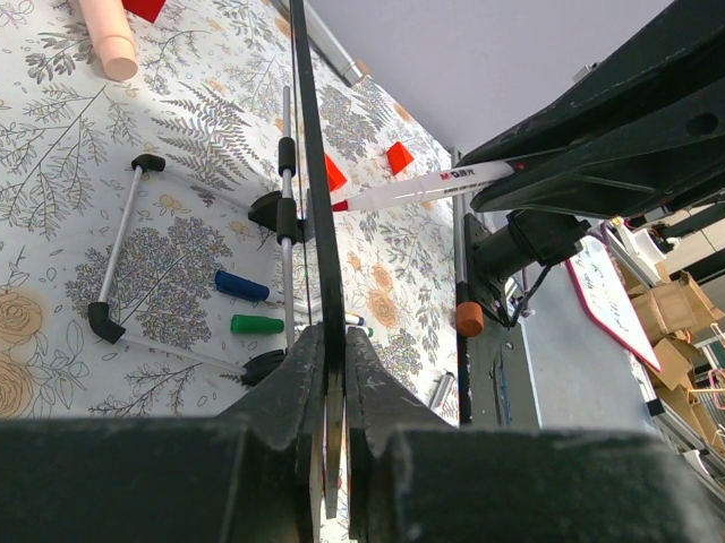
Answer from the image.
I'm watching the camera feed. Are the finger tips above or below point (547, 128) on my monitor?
The finger tips appear below point (547, 128) in the picture.
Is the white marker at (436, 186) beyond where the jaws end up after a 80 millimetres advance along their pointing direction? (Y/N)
N.
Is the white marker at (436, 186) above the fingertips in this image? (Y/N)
Y.
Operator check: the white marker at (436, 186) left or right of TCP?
Going by the photo, right.
